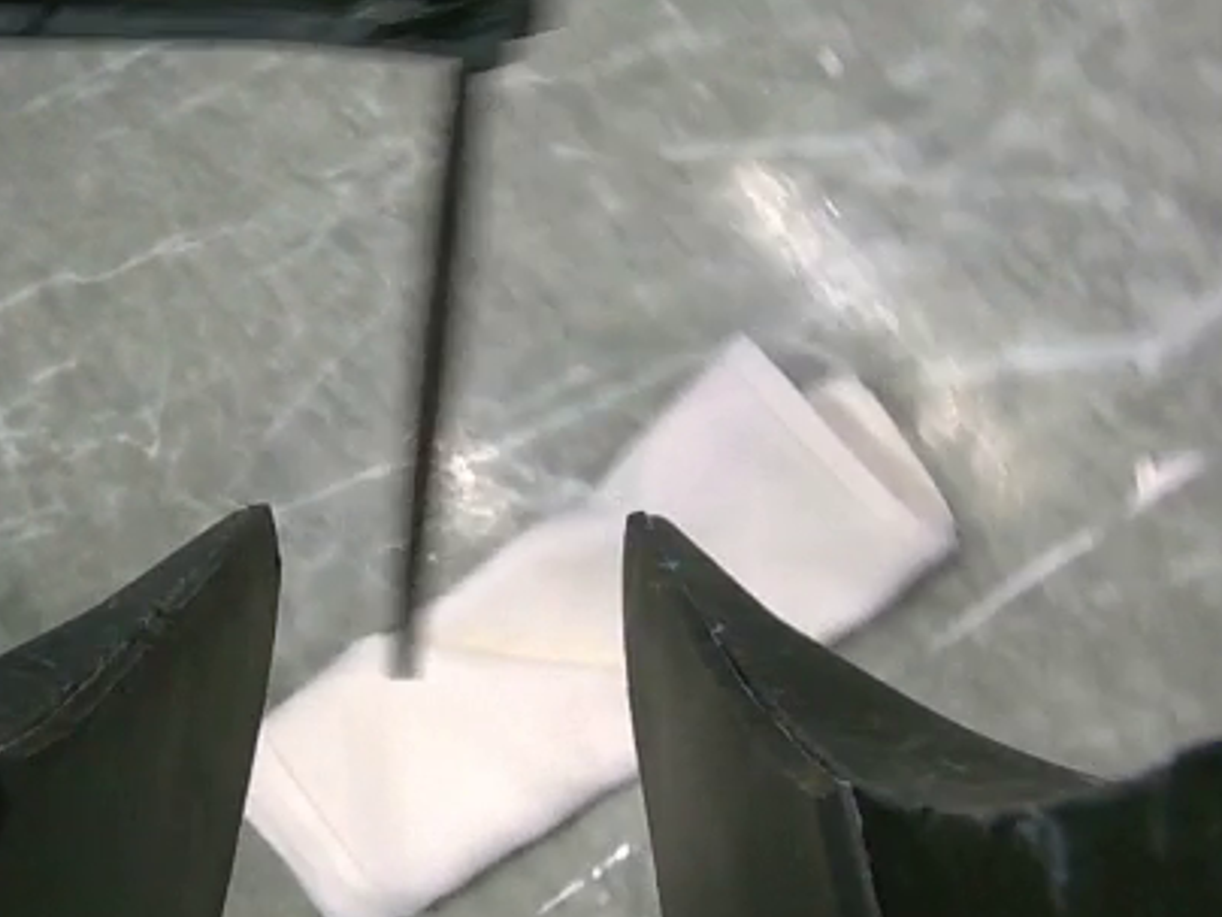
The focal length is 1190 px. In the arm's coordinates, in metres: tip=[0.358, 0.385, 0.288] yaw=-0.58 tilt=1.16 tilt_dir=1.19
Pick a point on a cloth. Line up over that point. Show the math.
Cloth: at (391, 788)
Where the gripper would land: (824, 631)
Error right in the picture ≈ -0.146 m
Error up in the picture ≈ -0.051 m
Picture right, in the arm's axes = (cos(yaw), sin(yaw)) = (cos(-0.58), sin(-0.58)) = (0.836, -0.548)
Picture up, in the arm's axes = (-sin(yaw), cos(yaw)) = (0.548, 0.836)
Move = error right × picture right + error up × picture up = -0.146 × (0.836, -0.548) + (-0.051) × (0.548, 0.836) = (-0.150, 0.037) m
Target = tip + move = (0.358, 0.385) + (-0.150, 0.037) = (0.208, 0.422) m
Length of the move = √((-0.150)² + 0.037²) = 0.154 m
Lined up before moving (within 0.02 m)? 0.154 ≥ 0.02, so no
